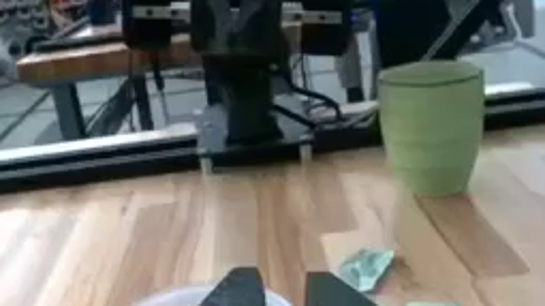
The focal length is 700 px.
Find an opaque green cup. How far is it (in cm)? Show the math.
Location: (428, 88)
Endpoints: (431, 63), (431, 195)
Size in the image = 195 - 63 = 132 px
Real size ≈ 11.6 cm
Depth = focal length * real size / size in the image = 700 * 11.6 / 132 = 61.5 cm
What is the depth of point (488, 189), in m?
0.605
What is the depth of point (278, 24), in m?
0.558
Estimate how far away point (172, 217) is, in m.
0.654
